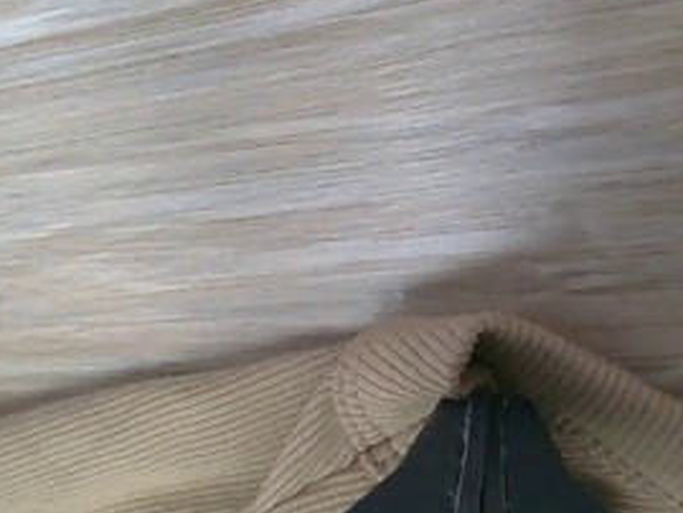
depth of the surface at [410, 166]: 14.6 centimetres
the surface at [524, 158] distance from the surface at [364, 323]: 4.1 centimetres
the surface at [212, 473] range from camera: 17.8 centimetres
depth order the surface at [486, 361] vs the surface at [265, 443] - farther: the surface at [265, 443]
less depth (the surface at [364, 323] vs the surface at [524, 158]): the surface at [524, 158]
the surface at [666, 410] depth: 13.4 centimetres
point-to-point distance the surface at [212, 473]–the surface at [666, 410]: 8.2 centimetres
straight-line distance the surface at [265, 443] to the surface at [486, 361]: 4.6 centimetres
